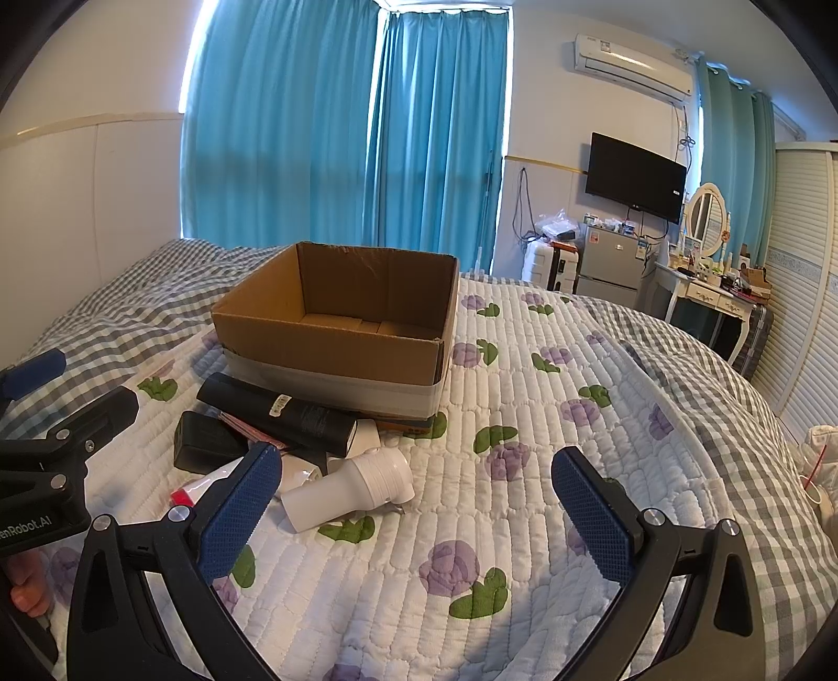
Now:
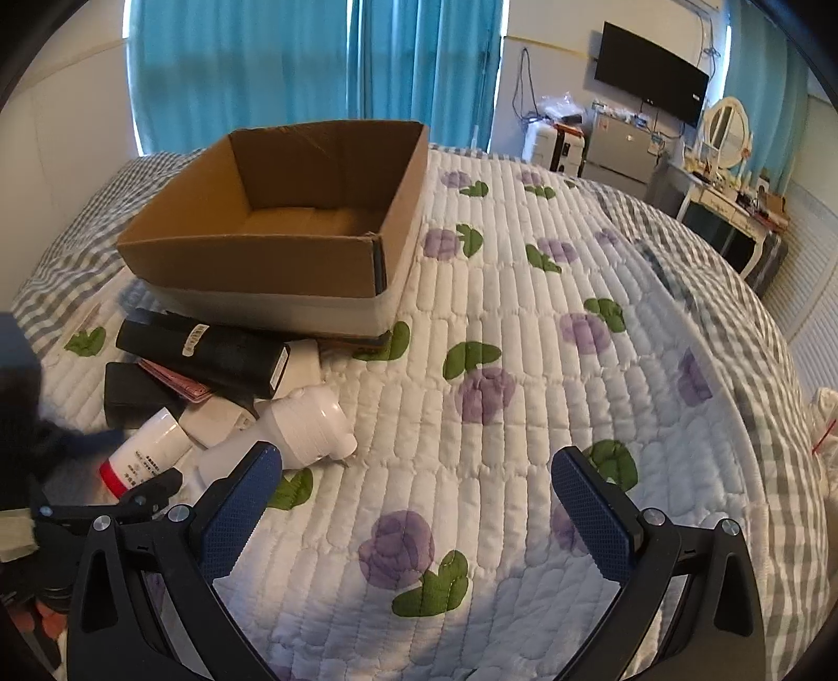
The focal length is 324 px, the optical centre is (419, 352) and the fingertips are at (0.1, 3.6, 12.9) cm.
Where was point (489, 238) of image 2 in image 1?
[503, 350]
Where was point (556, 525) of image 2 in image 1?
[570, 542]
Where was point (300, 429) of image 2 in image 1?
[378, 476]
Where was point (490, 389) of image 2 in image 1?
[511, 456]
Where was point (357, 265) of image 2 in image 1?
[426, 360]
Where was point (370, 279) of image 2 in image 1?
[432, 371]
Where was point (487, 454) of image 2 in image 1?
[512, 501]
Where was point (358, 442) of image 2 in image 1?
[414, 493]
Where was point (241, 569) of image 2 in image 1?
[317, 584]
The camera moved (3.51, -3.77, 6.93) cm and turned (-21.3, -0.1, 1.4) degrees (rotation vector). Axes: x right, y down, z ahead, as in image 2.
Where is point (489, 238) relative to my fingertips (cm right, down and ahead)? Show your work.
Match in image 1: (503, 350)
Lens distortion: too large to triangulate
Depth ≈ 31.1 cm
Right of the camera ≈ 7.2 cm
Down from the camera ≈ -11.7 cm
From the fingertips = (right, down, depth) - fingertips = (7.2, -11.7, 31.1) - (0.1, 3.6, 12.9) = (7.1, -15.3, 18.2) cm
Between the fingers? no
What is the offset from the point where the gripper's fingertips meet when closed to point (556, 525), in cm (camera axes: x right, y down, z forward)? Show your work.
Match in image 1: (570, 542)
Lens distortion: too large to triangulate
Depth ≈ 14.8 cm
Right of the camera ≈ 7.6 cm
Down from the camera ≈ 9.5 cm
From the fingertips = (right, down, depth) - fingertips = (7.6, 9.5, 14.8) - (0.1, 3.6, 12.9) = (7.5, 5.9, 1.9) cm
Between the fingers? no
